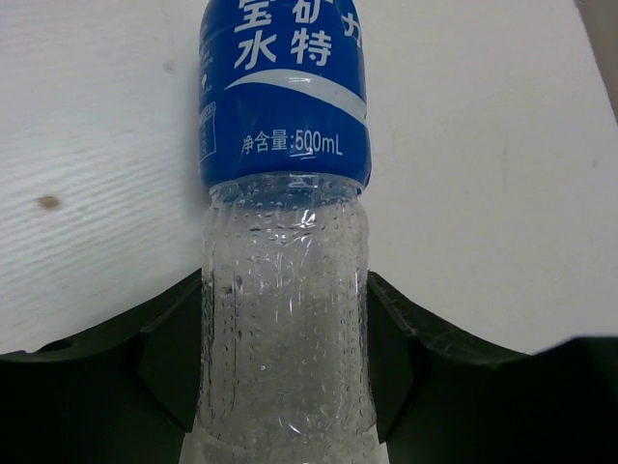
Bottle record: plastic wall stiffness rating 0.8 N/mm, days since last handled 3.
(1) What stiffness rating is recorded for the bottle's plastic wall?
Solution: The recorded stiffness rating is 0.8 N/mm.
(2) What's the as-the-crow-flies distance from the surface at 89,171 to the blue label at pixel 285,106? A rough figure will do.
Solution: approx 8cm
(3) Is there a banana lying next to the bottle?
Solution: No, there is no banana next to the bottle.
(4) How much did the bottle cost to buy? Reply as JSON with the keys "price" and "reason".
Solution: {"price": null, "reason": "The photo doesn't show what the bottle cost."}
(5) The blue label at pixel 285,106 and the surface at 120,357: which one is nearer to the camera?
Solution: The surface at 120,357 is in front.
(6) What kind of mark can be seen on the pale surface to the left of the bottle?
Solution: There is a small brownish spot on the pale surface.
